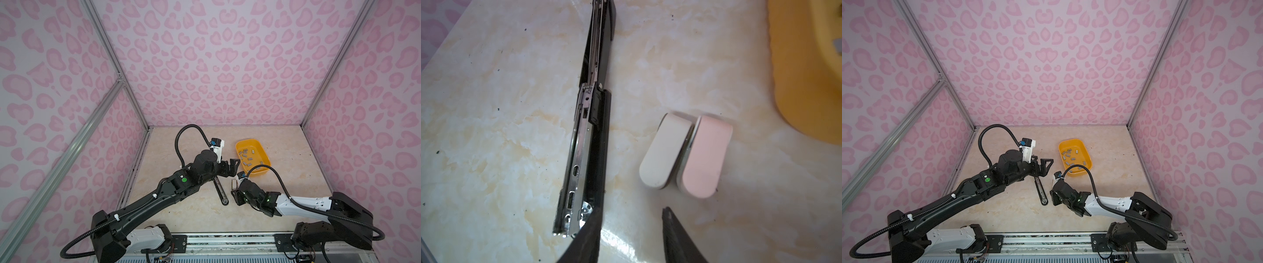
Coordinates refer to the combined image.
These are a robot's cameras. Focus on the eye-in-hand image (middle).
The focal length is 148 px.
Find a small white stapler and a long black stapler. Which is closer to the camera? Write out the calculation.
Small white stapler: at (664, 152), depth ≈ 11.3 cm
Long black stapler: at (589, 136), depth ≈ 15.0 cm
Comparison: 11.3 < 15.0
Closer: small white stapler
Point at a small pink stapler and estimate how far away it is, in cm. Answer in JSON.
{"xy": [703, 157], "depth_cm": 10.5}
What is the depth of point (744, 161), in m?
0.129
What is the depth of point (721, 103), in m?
0.147
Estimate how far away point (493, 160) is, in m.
0.207
